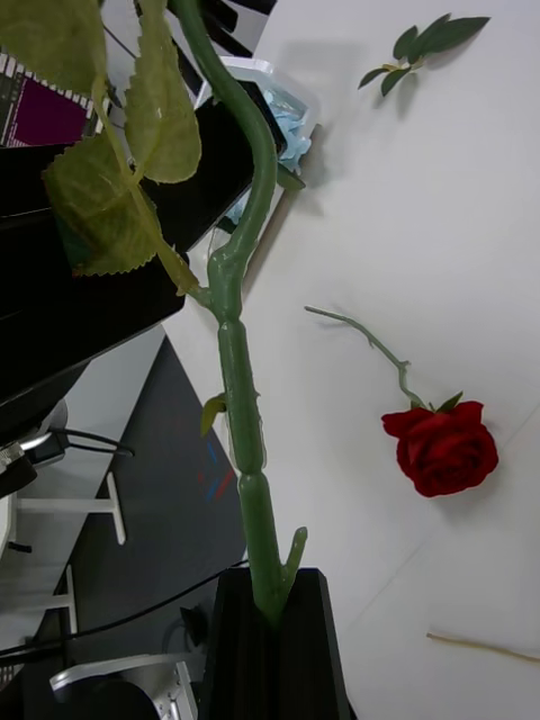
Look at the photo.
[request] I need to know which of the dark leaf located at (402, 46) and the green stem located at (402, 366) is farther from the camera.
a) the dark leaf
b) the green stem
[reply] a
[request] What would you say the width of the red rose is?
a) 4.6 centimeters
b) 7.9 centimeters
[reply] b
